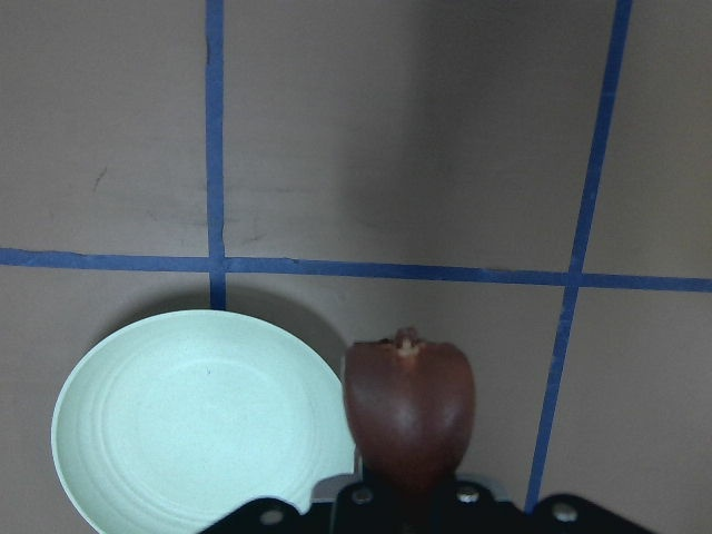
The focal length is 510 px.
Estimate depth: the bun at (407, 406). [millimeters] 118
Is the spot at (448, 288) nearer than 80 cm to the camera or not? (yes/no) Yes.
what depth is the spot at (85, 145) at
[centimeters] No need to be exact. 31
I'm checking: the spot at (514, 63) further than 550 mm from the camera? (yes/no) No.
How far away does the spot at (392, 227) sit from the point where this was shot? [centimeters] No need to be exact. 34
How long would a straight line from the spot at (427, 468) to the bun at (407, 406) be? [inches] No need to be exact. 1
